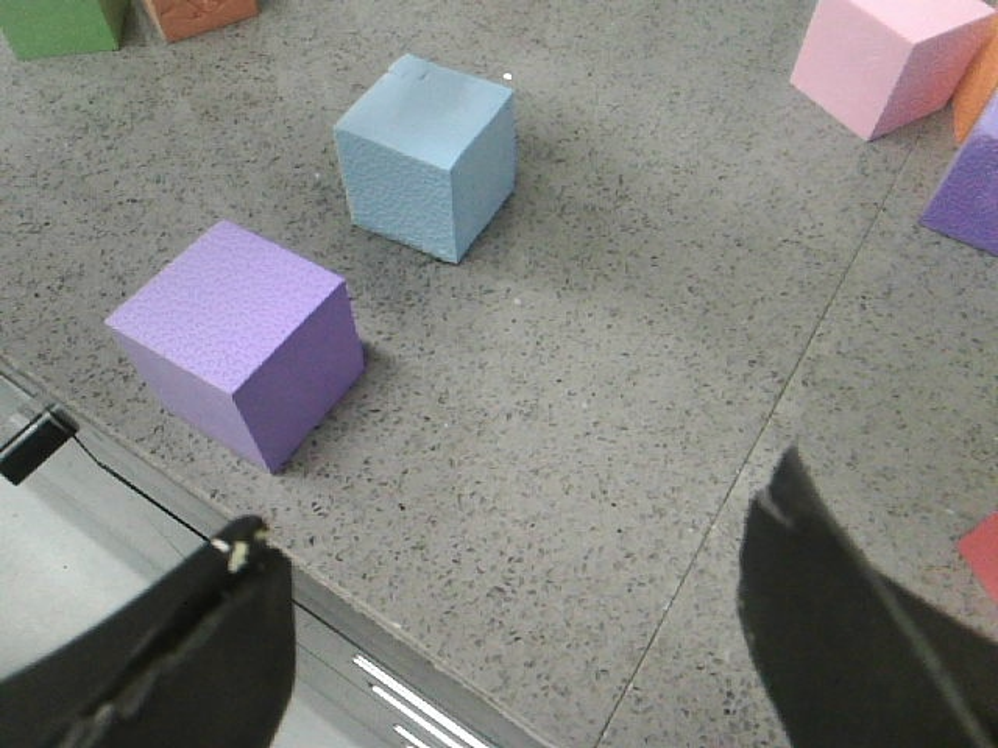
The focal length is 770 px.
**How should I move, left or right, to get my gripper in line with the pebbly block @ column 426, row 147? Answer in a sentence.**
For alignment with the pebbly block @ column 426, row 147, the direction of travel is left.

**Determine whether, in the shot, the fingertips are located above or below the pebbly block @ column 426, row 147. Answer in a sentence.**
The fingertips appear below the pebbly block @ column 426, row 147 in the shot.

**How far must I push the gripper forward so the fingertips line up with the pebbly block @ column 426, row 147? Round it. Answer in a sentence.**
Along the tool axis, the pebbly block @ column 426, row 147 sits beyond the tool tip by 9 in.

